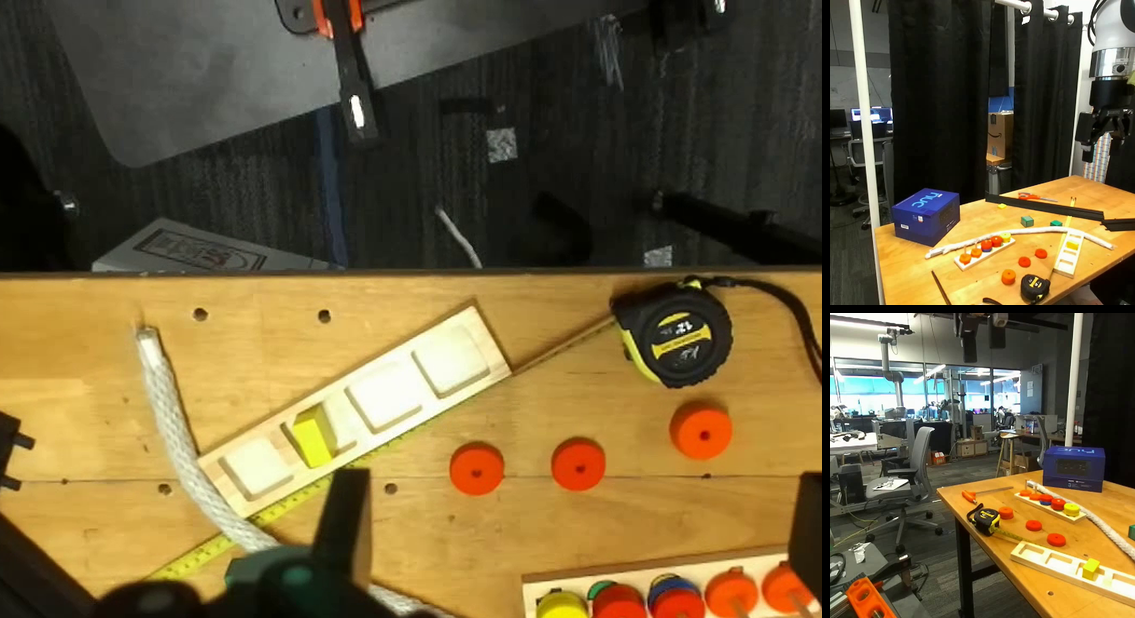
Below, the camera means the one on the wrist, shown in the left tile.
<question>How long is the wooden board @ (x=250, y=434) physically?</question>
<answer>Around 8.6 inches</answer>
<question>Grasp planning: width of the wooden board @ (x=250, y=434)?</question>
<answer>Around 2.1 inches</answer>
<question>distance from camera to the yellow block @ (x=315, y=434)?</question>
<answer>Around 20.8 inches</answer>
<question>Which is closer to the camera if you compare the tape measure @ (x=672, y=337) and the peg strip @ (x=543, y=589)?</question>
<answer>The tape measure</answer>
